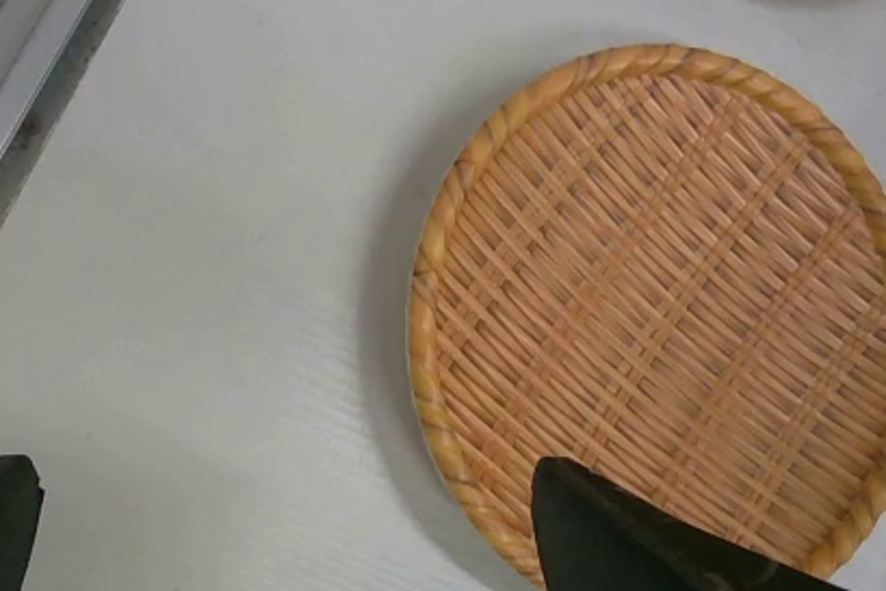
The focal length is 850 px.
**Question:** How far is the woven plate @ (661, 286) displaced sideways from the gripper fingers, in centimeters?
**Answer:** 10.9 cm to the right

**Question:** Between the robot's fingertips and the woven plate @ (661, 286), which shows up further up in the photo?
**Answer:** the woven plate @ (661, 286)

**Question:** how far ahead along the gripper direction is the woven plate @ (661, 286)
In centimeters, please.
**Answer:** 10.5 cm

